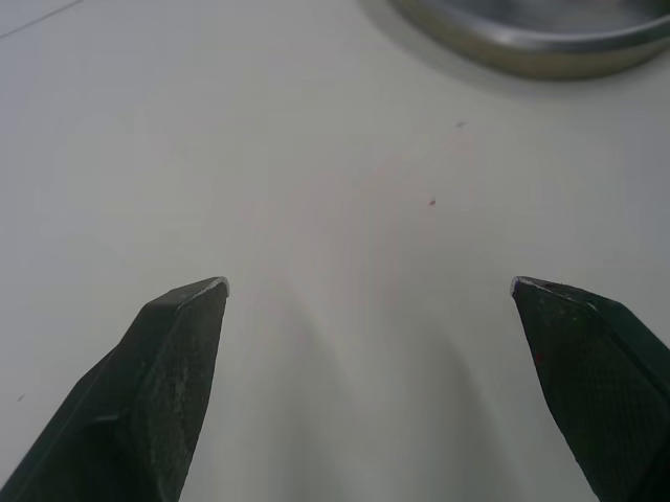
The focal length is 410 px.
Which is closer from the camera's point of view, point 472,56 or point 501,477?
point 501,477

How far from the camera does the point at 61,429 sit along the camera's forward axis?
0.055 metres

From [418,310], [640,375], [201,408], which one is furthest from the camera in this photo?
[418,310]

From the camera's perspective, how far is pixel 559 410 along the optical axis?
8.1cm

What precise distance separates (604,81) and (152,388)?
0.652ft

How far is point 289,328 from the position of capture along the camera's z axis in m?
0.138

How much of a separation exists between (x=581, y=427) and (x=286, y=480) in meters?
0.079

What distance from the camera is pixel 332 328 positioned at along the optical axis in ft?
0.452

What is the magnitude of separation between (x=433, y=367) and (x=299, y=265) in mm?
58

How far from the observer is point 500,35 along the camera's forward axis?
18.4cm

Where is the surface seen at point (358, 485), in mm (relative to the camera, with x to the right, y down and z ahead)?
(5, 67, 117)

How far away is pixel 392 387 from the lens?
13.1 cm

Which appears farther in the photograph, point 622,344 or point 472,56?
point 472,56

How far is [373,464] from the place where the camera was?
11.9 cm

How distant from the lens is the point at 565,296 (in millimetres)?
78

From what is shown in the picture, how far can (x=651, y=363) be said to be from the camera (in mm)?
61

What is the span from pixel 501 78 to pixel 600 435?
15.6cm

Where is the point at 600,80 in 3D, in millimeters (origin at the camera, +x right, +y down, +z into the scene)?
(109, -71, 172)

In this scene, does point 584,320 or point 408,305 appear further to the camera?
point 408,305

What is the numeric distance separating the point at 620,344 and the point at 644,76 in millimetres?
158

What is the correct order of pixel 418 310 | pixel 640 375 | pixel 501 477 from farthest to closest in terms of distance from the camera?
pixel 418 310 > pixel 501 477 > pixel 640 375

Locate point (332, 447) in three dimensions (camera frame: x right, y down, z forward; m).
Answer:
(-0.002, 0.059, 0.122)

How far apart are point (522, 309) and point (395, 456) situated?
5.9 cm
